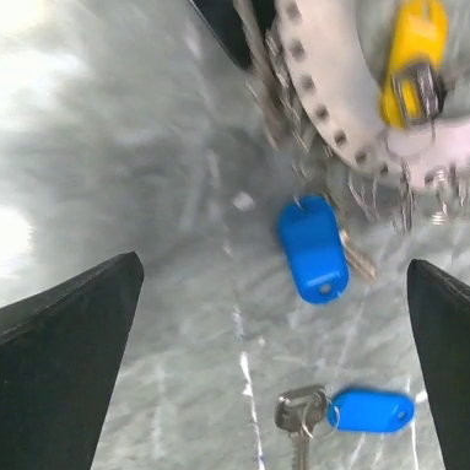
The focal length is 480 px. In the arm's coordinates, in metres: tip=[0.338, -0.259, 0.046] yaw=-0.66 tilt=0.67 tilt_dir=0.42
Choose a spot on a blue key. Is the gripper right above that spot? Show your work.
Blue key: at (309, 236)
Where the gripper would land: (245, 233)
Gap right in the picture ~ 0.022 m
Gap up in the picture ~ -0.001 m
Picture right, in the arm's axes = (cos(yaw), sin(yaw)) = (cos(-0.66), sin(-0.66)) = (0.790, -0.613)
Picture up, in the arm's axes = (-sin(yaw), cos(yaw)) = (0.613, 0.790)
Move = gap right * picture right + gap up * picture up = 0.022 * (0.790, -0.613) + (-0.001) * (0.613, 0.790) = (0.017, -0.014) m
Goal = tip + move = (0.338, -0.259) + (0.017, -0.014) = (0.355, -0.273) m
Length of the move = sqrt(0.017**2 + (-0.014)**2) = 0.022 m
Lined up (within 0.02 m)? 0.022 >= 0.02, so no
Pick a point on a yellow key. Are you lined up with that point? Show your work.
Yellow key: at (421, 22)
Where the gripper would land: (245, 233)
Gap right in the picture ~ 0.061 m
Gap up in the picture ~ 0.074 m
Picture right, in the arm's axes = (cos(yaw), sin(yaw)) = (cos(-0.66), sin(-0.66)) = (0.790, -0.613)
Picture up, in the arm's axes = (-sin(yaw), cos(yaw)) = (0.613, 0.790)
Move = gap right * picture right + gap up * picture up = 0.061 * (0.790, -0.613) + 0.074 * (0.613, 0.790) = (0.094, 0.021) m
Goal = tip + move = (0.338, -0.259) + (0.094, 0.021) = (0.432, -0.238) m
Length of the move = sqrt(0.094**2 + 0.021**2) = 0.096 m
Lined up (within 0.02 m)? 0.096 >= 0.02, so no
